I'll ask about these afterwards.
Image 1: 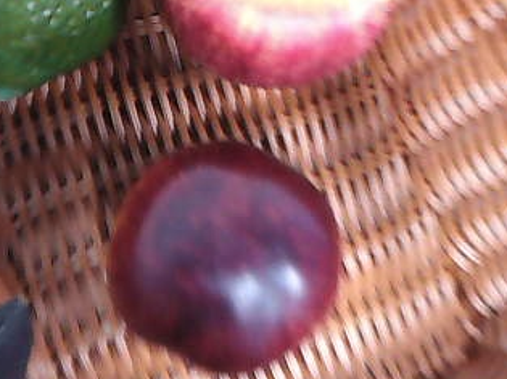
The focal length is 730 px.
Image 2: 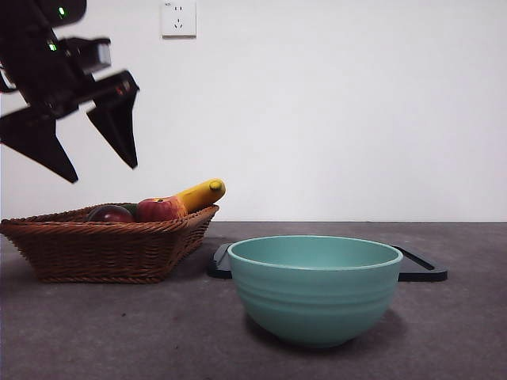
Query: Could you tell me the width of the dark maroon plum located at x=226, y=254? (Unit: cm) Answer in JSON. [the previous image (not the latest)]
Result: {"answer_cm": 5.7}
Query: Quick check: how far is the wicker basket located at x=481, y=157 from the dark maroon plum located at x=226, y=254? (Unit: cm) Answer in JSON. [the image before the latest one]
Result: {"answer_cm": 9.3}
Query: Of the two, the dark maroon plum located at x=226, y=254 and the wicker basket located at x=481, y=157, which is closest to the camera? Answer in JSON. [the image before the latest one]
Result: {"answer": "dark maroon plum"}
